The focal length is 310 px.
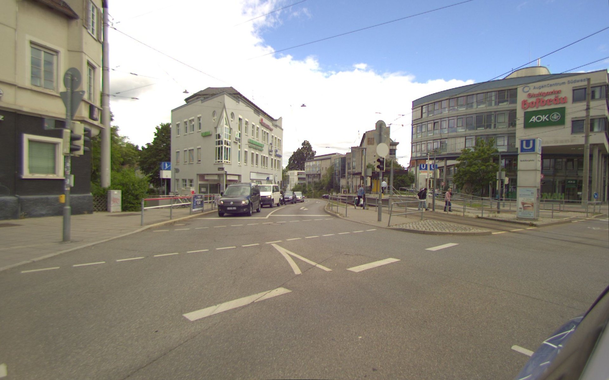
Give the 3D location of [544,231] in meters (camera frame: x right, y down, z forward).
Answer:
(8.57, 1.52, 11.04)

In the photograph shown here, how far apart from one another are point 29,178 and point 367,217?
1489 cm

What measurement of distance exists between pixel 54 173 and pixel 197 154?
1979 cm

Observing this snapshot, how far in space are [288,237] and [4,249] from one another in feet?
21.5

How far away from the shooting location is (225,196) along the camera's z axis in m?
16.7

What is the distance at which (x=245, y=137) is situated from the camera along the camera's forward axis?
35.4 meters

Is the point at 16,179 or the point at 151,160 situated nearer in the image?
the point at 16,179

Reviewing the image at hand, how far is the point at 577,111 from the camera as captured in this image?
118 feet

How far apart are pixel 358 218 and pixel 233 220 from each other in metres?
5.63

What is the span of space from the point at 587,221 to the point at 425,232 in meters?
12.0

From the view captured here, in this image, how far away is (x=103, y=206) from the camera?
17318 mm

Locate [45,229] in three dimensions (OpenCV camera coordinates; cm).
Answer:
(-853, 137, 1053)

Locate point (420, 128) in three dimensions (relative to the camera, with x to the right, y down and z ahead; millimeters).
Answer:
(23622, -10975, 62023)

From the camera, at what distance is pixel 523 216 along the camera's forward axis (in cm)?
1483

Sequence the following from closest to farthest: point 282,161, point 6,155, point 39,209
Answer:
point 6,155
point 39,209
point 282,161

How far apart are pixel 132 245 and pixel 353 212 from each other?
12.1 meters

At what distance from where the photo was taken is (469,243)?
27.3ft

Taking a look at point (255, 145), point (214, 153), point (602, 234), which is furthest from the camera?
point (255, 145)

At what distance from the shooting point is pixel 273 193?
26316mm

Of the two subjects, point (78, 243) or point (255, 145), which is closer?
point (78, 243)

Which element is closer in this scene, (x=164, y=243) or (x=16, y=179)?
(x=164, y=243)

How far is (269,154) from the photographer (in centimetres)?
4460

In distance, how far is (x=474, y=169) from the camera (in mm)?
44315
